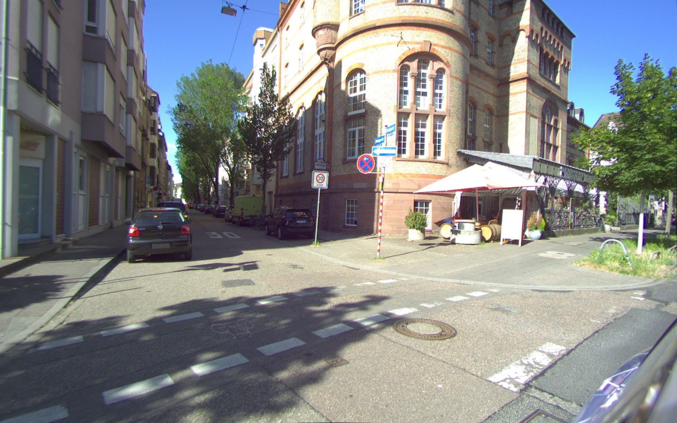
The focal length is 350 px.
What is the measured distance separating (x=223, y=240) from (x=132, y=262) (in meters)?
6.20

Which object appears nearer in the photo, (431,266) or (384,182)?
(431,266)

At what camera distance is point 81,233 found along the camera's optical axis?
13746mm

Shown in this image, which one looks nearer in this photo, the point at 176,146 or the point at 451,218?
the point at 451,218

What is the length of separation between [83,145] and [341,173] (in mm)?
12077

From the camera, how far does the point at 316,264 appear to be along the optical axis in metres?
9.48

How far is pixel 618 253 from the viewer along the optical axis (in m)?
10.8

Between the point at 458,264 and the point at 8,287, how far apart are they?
973 centimetres

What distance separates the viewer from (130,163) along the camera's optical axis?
21883 mm

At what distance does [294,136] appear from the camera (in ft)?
94.3

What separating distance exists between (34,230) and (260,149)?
15093 mm

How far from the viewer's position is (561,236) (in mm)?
17022

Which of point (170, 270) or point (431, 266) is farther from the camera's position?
point (431, 266)

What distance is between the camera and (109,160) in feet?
61.2

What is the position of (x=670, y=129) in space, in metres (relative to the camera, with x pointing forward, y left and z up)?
(11.57, -11.12, 2.49)

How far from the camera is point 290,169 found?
98.1ft

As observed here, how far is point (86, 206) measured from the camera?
14572mm

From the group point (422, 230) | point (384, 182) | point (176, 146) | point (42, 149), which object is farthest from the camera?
point (176, 146)

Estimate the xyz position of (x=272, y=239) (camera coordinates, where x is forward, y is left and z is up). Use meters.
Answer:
(16.53, 2.92, -1.48)

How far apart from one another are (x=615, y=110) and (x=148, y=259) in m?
16.9

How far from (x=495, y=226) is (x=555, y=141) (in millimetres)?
19318

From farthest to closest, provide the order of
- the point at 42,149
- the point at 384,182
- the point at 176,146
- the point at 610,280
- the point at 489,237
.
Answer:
the point at 176,146, the point at 384,182, the point at 489,237, the point at 42,149, the point at 610,280

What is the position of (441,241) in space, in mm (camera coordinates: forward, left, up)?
(14440, -4431, -1361)
